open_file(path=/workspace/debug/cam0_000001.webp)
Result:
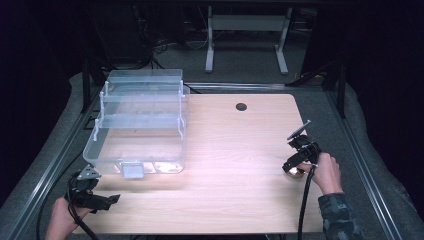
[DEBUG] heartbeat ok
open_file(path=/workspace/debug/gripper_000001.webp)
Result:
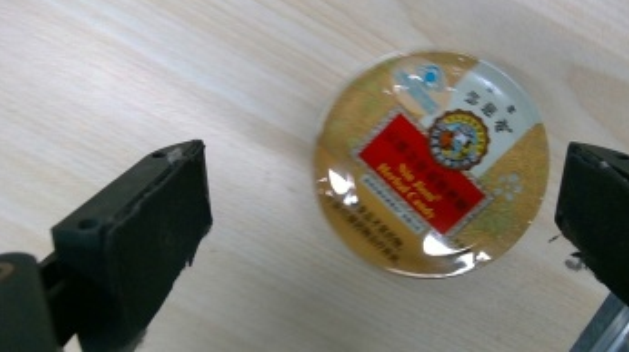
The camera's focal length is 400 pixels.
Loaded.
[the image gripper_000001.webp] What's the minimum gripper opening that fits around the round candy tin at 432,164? 2.7 in.
